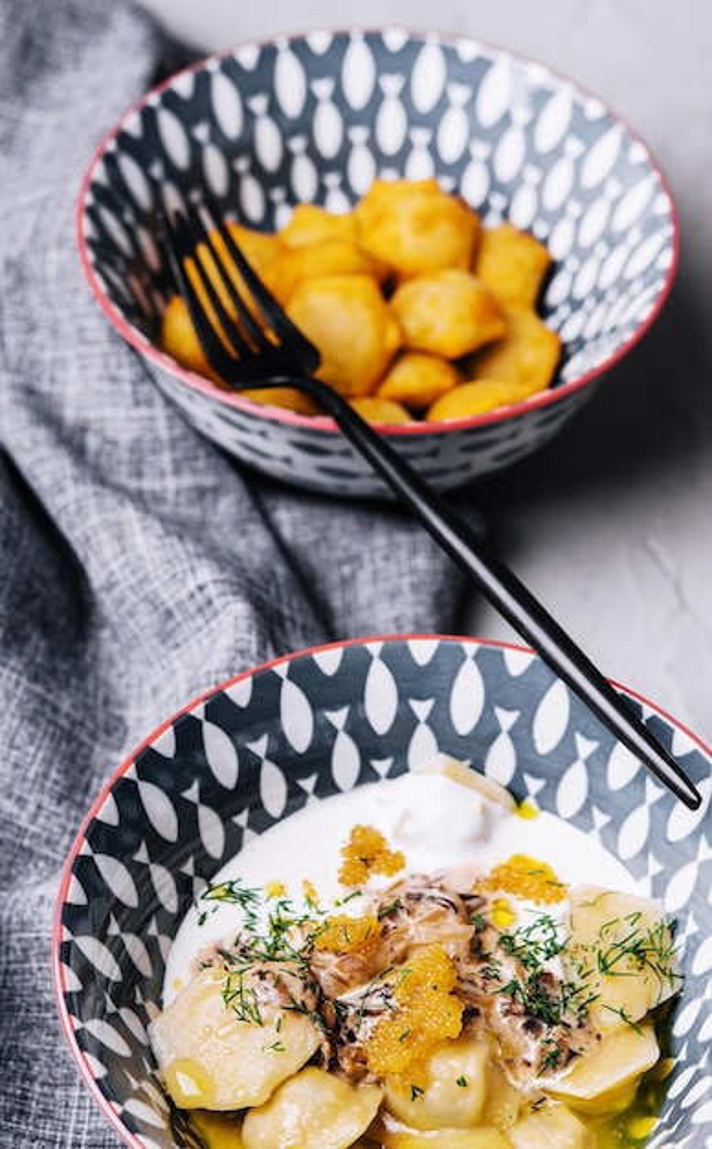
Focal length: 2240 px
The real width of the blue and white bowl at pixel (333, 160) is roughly 155 mm.
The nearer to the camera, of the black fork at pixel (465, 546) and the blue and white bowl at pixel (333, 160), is the black fork.
